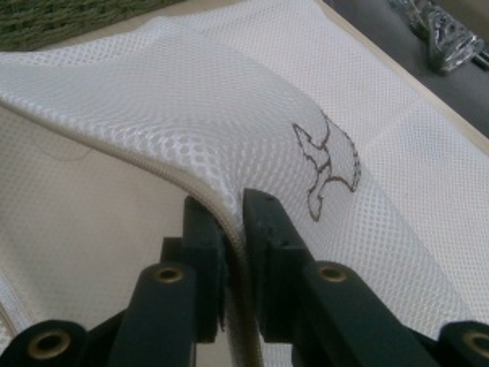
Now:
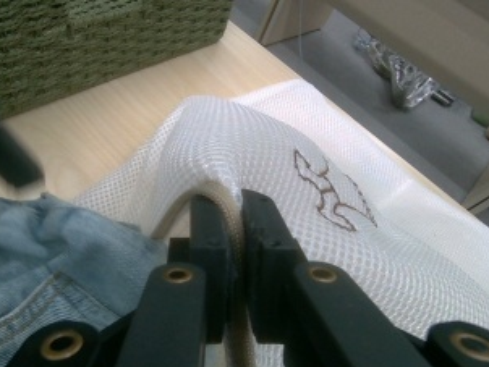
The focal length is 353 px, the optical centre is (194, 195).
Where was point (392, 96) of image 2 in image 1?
[429, 58]
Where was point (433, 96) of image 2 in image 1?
[474, 58]
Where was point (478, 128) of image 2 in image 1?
out of view
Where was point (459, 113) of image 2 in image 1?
out of view
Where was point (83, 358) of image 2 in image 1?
on the gripper
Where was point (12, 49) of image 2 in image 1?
out of view
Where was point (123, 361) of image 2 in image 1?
on the gripper
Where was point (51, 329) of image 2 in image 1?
on the gripper
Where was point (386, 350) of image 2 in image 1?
on the gripper
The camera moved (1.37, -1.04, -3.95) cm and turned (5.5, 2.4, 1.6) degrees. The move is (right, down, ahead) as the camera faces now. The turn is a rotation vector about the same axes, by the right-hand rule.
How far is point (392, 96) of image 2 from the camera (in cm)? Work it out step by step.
In image 1: (429, 58)
Lens distortion: small
Corrected for the turn = (429, 58) rotated by (-5.5, -2.4, -1.6) degrees = (398, 93)
Disparity in x = 398 - 392 = 6 px, too small to triangulate
Estimated depth ~ 207.6 cm
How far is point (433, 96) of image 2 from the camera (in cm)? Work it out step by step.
In image 1: (474, 58)
Lens distortion: small
Corrected for the turn = (474, 58) rotated by (-5.5, -2.4, -1.6) degrees = (439, 92)
Disparity in x = 439 - 433 = 6 px, too small to triangulate
Estimated depth ~ 216.7 cm
